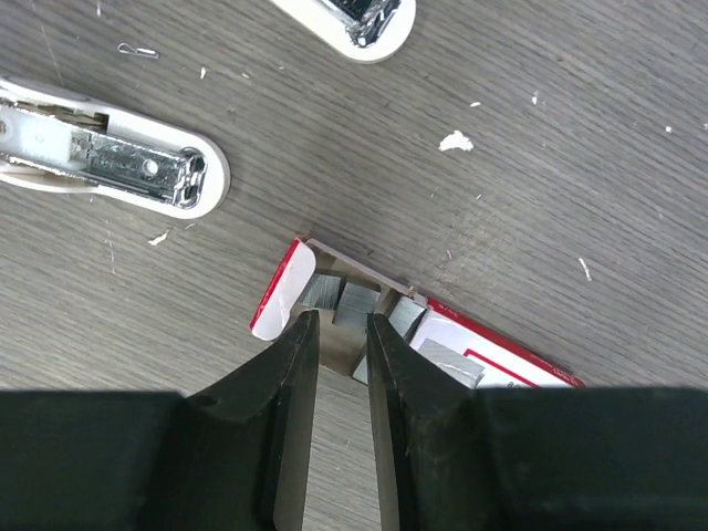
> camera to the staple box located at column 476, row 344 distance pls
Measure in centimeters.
15.0 cm.
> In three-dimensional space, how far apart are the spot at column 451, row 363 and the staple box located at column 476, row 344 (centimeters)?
1.1 cm.
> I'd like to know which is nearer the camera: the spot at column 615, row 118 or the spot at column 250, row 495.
The spot at column 250, row 495.
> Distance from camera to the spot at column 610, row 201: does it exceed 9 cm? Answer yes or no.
Yes.
